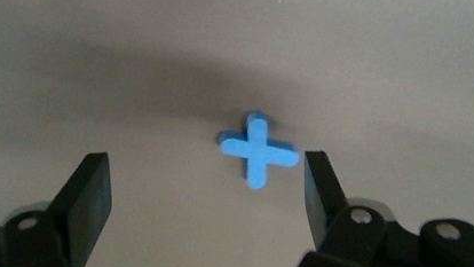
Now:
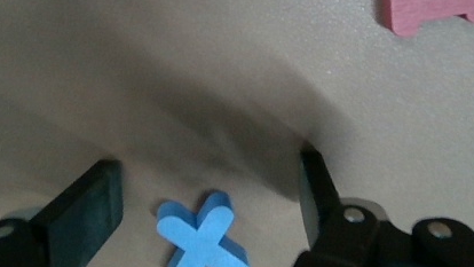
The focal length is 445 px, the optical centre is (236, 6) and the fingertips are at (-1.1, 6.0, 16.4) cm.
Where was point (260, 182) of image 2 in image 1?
[276, 94]
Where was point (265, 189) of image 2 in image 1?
[281, 99]
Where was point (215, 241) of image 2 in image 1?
[264, 144]
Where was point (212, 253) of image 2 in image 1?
[266, 153]
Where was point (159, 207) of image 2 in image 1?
[220, 138]
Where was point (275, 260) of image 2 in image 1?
[314, 142]
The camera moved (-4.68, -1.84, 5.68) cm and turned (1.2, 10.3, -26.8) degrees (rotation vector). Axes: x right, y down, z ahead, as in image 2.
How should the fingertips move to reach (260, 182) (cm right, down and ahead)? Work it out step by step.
In image 1: (276, 94)
Lens distortion: small
With the camera's turn undone = (276, 94) rotated by (-1.2, -10.3, 26.8) degrees = (152, 94)
Shift in x = 152 − 260 = -108 px
Pixels from centre = 152 − 236 = -84 px
Depth = (focal length × move right − pixels from centre × move ahead) ÷ shift = (445 × (-4.68) − (-84) × 5.68) ÷ (-108) = (-2082.6 − (-477.12)) ÷ (-108) = -1605.48 ÷ (-108) = 14.9 cm
Right of the camera = (x − centre x) × depth ÷ focal length = (260 − 236) × 14.9 ÷ 445 = 0.8 cm
Down from the camera = (y − centre y) × depth ÷ focal length = (182 − 6) × 14.9 ÷ 445 = 5.9 cm
Offset = (right, down, depth) − fingertips = (0.8, 5.9, 14.9) − (-1.1, 6.0, 16.4) = (1.9, -0.1, -1.5) cm
Between the fingers? yes
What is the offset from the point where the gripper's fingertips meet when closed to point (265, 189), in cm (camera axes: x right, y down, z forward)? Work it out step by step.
In image 1: (281, 99)
Lens distortion: small
With the camera's turn undone = (281, 99) rotated by (-1.2, -10.3, 26.8) degrees = (154, 101)
Shift in x = 154 − 265 = -111 px
Pixels from centre = 154 − 236 = -82 px
Depth = (focal length × move right − pixels from centre × move ahead) ÷ shift = (445 × (-4.68) − (-82) × 5.68) ÷ (-111) = (-2082.6 − (-465.76)) ÷ (-111) = -1616.84 ÷ (-111) = 14.6 cm
Right of the camera = (x − centre x) × depth ÷ focal length = (265 − 236) × 14.6 ÷ 445 = 1.0 cm
Down from the camera = (y − centre y) × depth ÷ focal length = (189 − 6) × 14.6 ÷ 445 = 6.0 cm
Offset = (right, down, depth) − fingertips = (1.0, 6.0, 14.6) − (-1.1, 6.0, 16.4) = (2.1, 0.0, -1.8) cm
Between the fingers? maybe
